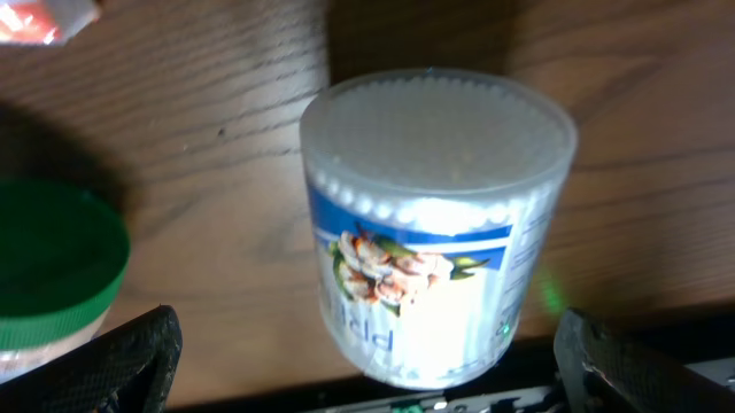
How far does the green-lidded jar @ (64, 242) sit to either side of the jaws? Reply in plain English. The arm's lateral step to align the jaws with the green-lidded jar @ (64, 242) is 11.8 centimetres to the left.
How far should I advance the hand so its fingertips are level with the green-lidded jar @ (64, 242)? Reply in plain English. To be level with the green-lidded jar @ (64, 242), the gripper must still advance 5.3 centimetres.
